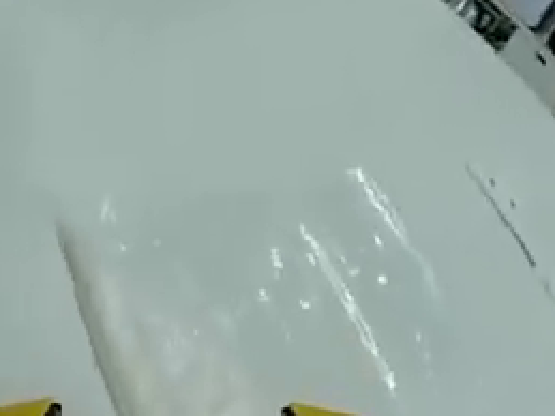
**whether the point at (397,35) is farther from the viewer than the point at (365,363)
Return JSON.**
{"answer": true}

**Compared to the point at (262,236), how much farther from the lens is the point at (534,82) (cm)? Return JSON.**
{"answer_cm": 174.9}

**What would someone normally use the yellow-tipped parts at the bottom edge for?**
They look like gripper fingers, which are normally used for grasping and picking things up.

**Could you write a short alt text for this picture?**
A shiny, see-through sheet or bag lies on a pale surface, with two yellow tips showing at the bottom edge.

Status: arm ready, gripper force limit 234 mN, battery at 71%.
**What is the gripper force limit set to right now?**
The gripper force limit is set to 234 mN.

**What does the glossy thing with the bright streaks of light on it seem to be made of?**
Clear, thin plastic

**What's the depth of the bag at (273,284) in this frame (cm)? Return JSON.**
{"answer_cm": 24.2}

